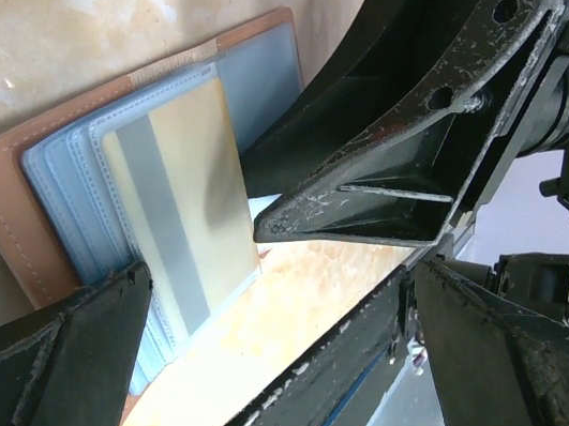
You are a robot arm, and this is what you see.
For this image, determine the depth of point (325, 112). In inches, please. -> 7.5
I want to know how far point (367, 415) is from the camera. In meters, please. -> 0.404
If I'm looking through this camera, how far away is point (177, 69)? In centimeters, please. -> 15.9
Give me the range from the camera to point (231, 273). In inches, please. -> 7.7
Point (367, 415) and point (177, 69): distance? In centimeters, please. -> 35.2
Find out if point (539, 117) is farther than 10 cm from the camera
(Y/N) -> Y
